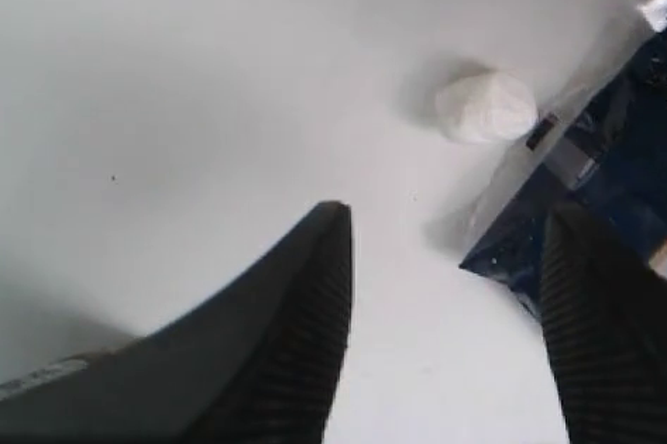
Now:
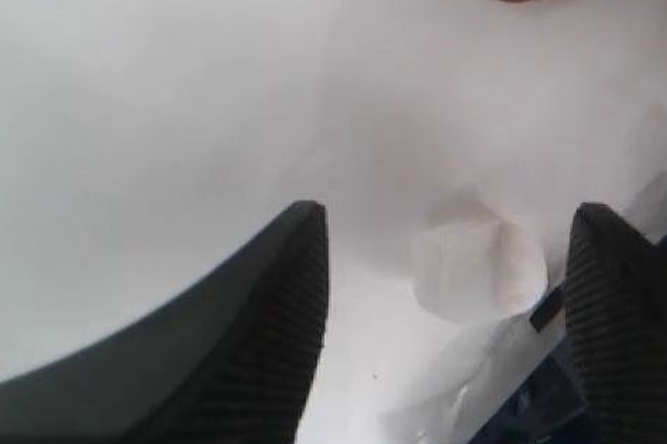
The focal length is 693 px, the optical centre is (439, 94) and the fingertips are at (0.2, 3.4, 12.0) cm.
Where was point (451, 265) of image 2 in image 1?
[465, 107]
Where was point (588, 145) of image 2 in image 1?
[559, 8]
